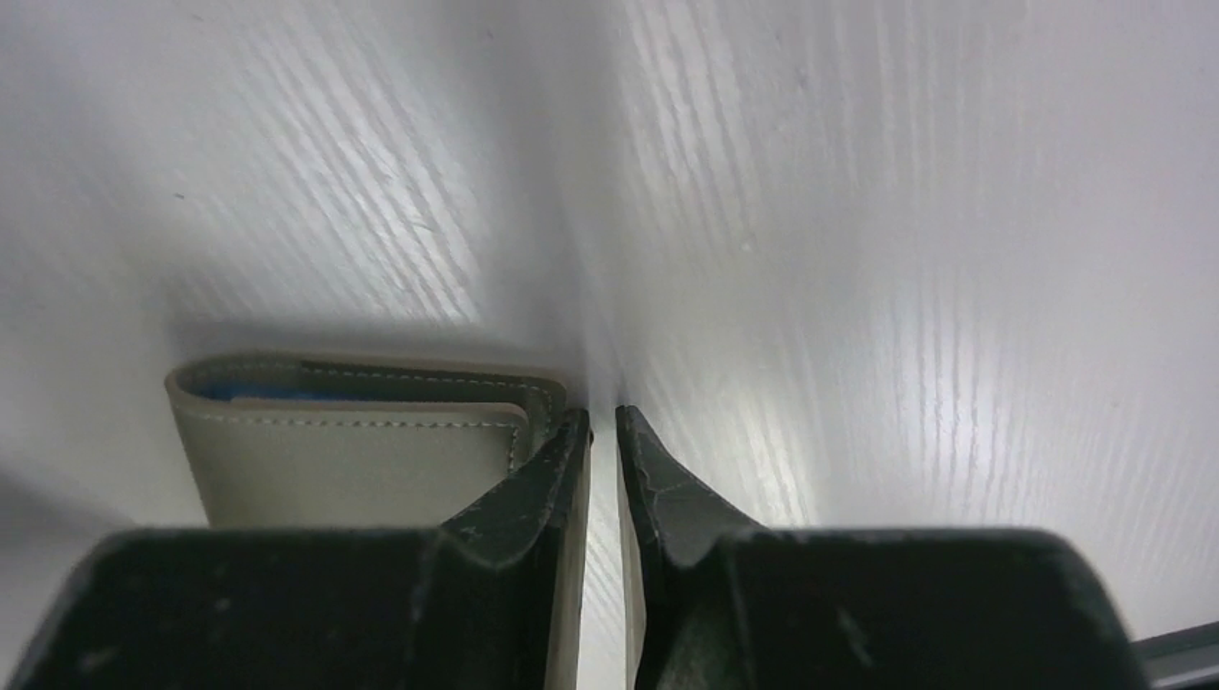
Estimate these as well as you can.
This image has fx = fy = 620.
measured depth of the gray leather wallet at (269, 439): 0.129 metres
